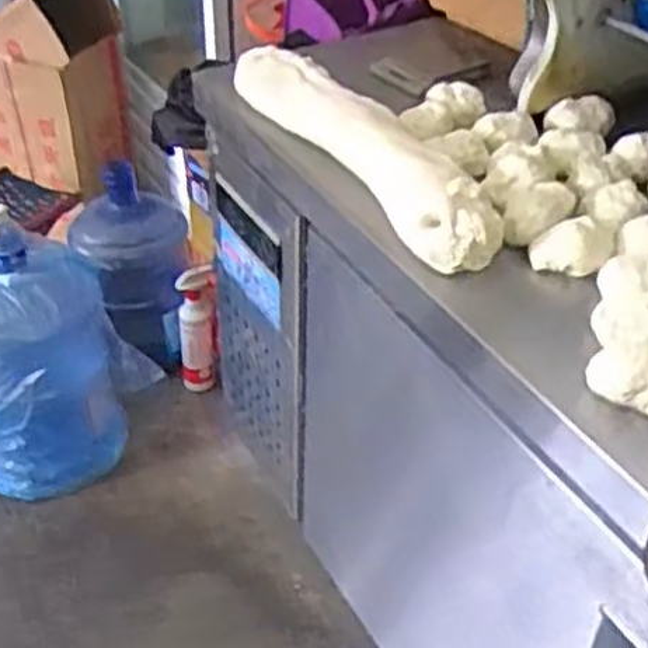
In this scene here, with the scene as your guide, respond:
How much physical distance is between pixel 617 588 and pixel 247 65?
0.83 metres

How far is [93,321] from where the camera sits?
172.7 cm

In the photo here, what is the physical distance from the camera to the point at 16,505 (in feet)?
5.76

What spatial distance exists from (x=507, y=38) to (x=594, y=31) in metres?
0.34

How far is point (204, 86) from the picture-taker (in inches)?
54.07

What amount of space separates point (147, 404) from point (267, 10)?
2.611 feet

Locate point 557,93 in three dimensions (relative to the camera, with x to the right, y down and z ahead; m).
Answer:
(0.274, -0.270, 1.212)

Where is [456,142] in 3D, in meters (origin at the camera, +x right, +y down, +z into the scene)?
(0.142, -0.196, 1.100)

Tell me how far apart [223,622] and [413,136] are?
88.5 centimetres

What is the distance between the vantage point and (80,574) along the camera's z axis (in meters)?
1.65

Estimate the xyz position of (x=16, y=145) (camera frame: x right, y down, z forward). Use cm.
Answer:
(-69.3, -40.1, 216.9)

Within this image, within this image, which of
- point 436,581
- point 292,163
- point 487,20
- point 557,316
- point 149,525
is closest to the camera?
point 557,316

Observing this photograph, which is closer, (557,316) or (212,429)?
(557,316)

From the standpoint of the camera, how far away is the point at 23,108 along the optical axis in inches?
82.40

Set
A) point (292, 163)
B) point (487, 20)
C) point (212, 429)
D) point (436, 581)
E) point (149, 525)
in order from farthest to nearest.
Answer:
point (212, 429)
point (149, 525)
point (487, 20)
point (436, 581)
point (292, 163)

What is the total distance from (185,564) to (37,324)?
497 mm

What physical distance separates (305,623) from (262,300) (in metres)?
0.57

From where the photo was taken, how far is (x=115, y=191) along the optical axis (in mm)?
1806

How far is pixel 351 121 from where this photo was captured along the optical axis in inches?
45.65

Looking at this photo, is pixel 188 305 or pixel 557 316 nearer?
pixel 557 316

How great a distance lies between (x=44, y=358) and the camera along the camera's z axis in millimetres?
1542

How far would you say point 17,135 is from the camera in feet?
7.00

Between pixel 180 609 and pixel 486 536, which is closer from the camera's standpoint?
pixel 486 536
